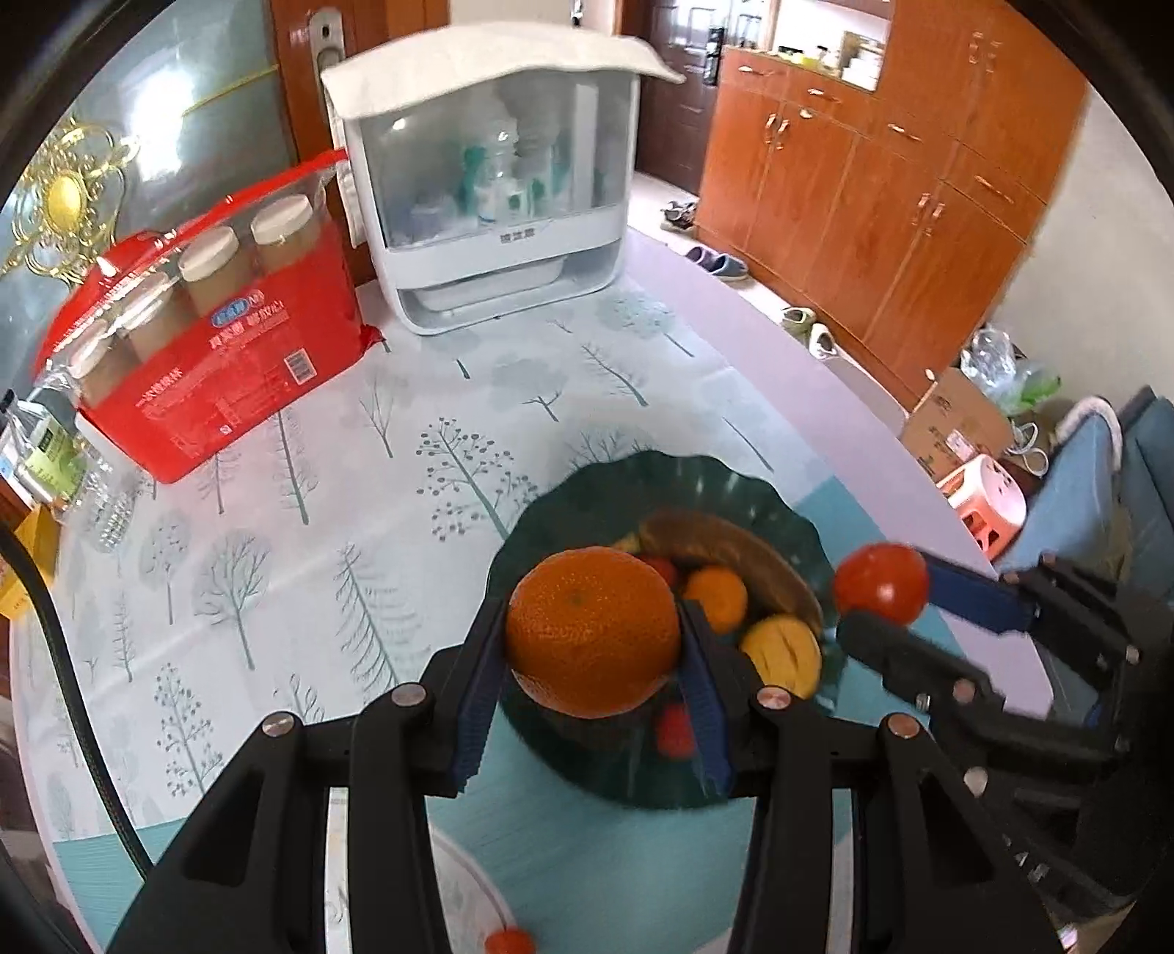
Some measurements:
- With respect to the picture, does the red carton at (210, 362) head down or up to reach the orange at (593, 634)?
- Down.
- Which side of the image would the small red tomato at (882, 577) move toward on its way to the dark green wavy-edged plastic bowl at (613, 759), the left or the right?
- Left.
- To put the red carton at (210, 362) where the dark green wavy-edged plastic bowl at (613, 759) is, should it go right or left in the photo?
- Right.
